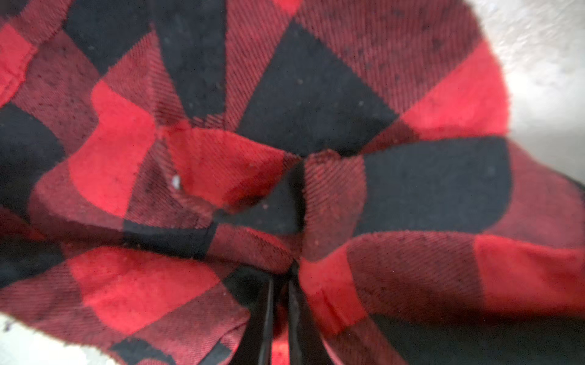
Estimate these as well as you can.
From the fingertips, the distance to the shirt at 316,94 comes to 82 mm.
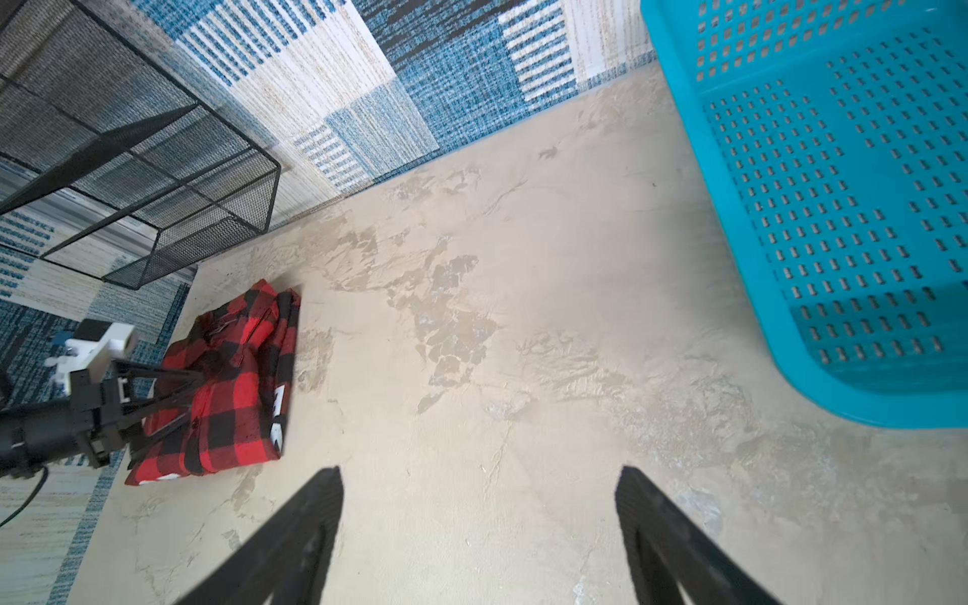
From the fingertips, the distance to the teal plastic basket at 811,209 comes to 331 mm.
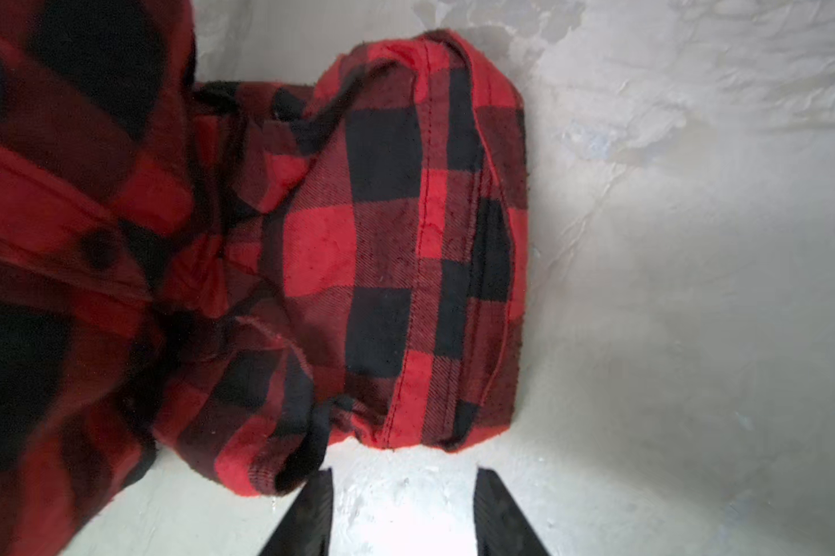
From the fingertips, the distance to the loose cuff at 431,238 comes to 89 mm.
